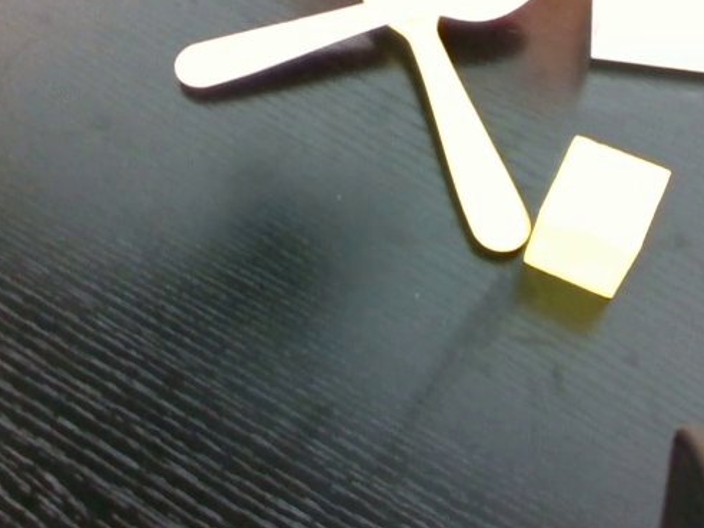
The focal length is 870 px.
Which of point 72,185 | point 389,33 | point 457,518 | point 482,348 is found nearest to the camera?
point 457,518

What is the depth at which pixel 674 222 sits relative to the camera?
0.332m

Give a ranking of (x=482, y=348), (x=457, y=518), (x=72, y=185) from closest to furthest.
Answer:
1. (x=457, y=518)
2. (x=482, y=348)
3. (x=72, y=185)

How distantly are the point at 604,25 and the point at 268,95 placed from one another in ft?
0.474

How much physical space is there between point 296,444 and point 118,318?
7.9cm

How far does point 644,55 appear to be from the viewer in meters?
0.367

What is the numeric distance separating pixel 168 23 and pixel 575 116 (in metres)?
0.179

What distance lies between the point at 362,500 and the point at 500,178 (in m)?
0.135

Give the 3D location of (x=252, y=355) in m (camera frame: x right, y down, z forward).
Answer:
(-0.034, 0.032, 0.303)

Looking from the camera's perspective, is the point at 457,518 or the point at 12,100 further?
the point at 12,100

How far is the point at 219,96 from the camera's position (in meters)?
0.360

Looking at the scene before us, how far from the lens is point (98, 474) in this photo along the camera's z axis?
0.928ft

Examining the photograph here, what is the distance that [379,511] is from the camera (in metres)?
0.277

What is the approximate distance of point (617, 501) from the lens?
27.9 centimetres

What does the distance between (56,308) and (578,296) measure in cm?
18.7

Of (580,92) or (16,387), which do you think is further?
(580,92)

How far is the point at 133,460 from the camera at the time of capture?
11.23 inches

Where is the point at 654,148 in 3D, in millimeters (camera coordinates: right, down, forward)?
(123, -47, 350)

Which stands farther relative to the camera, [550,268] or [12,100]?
[12,100]

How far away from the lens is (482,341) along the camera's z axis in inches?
12.06

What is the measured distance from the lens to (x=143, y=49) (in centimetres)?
37.1

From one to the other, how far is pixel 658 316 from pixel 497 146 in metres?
0.093

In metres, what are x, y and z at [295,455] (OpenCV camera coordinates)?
(-0.018, 0.063, 0.286)
